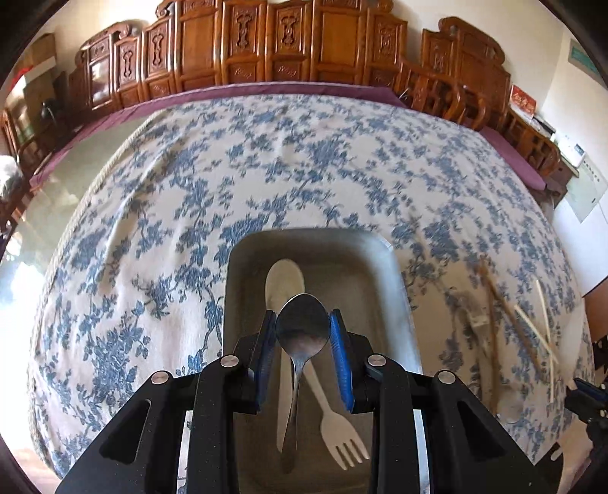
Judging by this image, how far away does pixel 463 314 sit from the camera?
0.653ft

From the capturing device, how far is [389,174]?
31.2 centimetres

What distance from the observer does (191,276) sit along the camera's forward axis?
0.678ft

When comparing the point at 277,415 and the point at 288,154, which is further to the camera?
the point at 288,154

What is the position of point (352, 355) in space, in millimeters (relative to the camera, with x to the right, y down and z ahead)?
(19, 37, 84)

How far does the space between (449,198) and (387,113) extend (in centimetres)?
30.4

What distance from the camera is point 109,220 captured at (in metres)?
0.24

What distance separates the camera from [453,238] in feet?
0.83

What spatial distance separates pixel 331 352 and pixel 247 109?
1.593 feet

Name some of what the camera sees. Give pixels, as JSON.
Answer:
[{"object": "white sheet", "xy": [585, 186]}, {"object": "red card", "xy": [523, 102]}]

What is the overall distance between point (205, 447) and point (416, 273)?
0.23 metres

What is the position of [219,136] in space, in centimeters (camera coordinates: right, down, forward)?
(-14.8, -21.4, 35.1)

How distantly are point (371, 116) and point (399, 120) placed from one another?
7.7cm

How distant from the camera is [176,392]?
6.3 cm

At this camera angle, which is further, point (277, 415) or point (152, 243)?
point (152, 243)

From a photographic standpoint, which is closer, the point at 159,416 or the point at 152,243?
the point at 159,416

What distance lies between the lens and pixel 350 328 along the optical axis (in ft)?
0.62

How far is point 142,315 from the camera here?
18.0 centimetres
